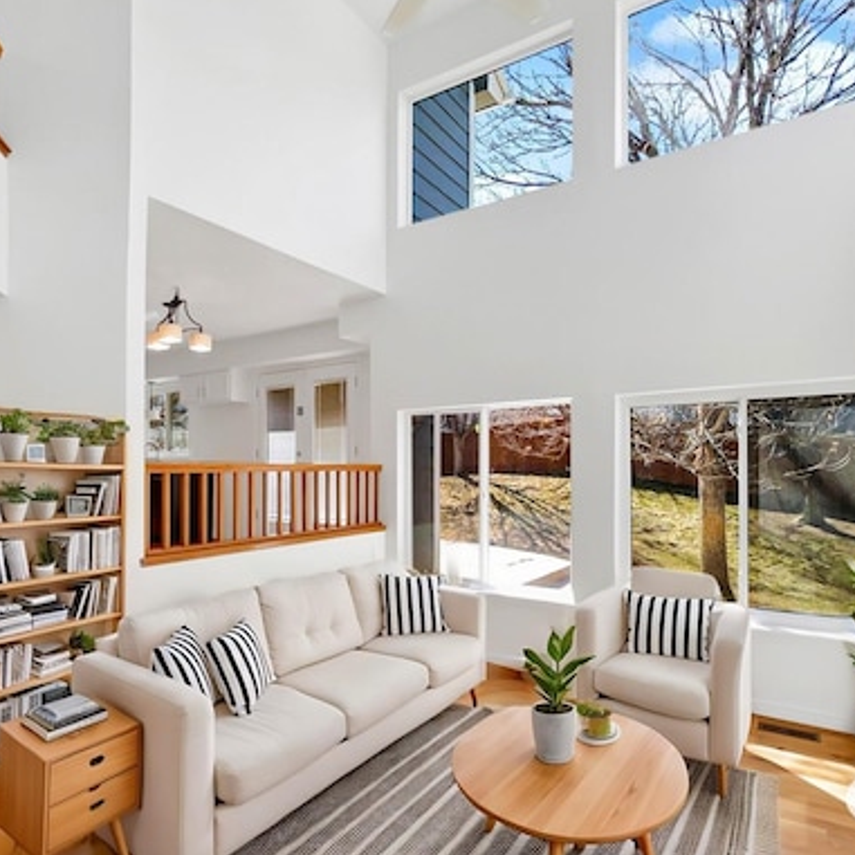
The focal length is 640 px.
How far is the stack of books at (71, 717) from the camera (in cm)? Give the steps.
Edge pixels: (28, 728), (98, 702)
Real span ~ 25.9 cm
Span in pixels = sqrt((98 - 28)**2 + (728 - 702)**2) = 75 px
Distance = focal length * real span / span in pixels = 640 * 25.9 / 75 = 221.0 cm
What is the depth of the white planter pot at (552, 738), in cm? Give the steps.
Edge pixels: (545, 705), (545, 764)
Real span ~ 21.6 cm
Span in pixels = 764 - 705 = 59 px
Distance = focal length * real span / span in pixels = 640 * 21.6 / 59 = 234.3 cm
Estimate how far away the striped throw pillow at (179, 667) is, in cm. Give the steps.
Edge pixels: (181, 625), (215, 699)
Real span ~ 33.0 cm
Span in pixels = sqrt((215 - 181)**2 + (699 - 625)**2) = 81 px
Distance = focal length * real span / span in pixels = 640 * 33.0 / 81 = 260.7 cm
